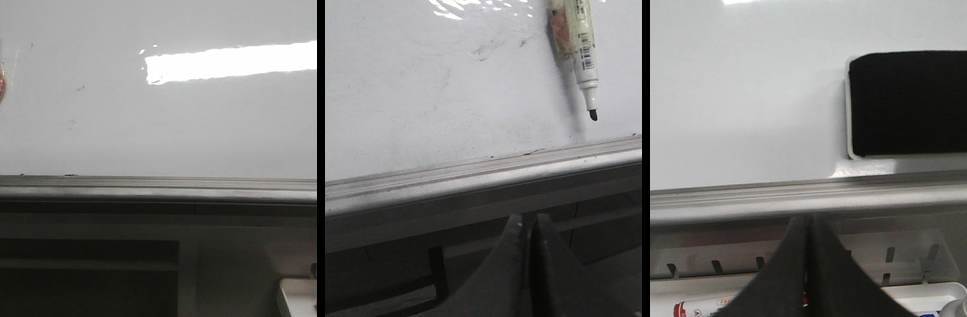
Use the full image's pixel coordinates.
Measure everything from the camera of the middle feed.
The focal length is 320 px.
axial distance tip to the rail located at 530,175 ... 9 cm
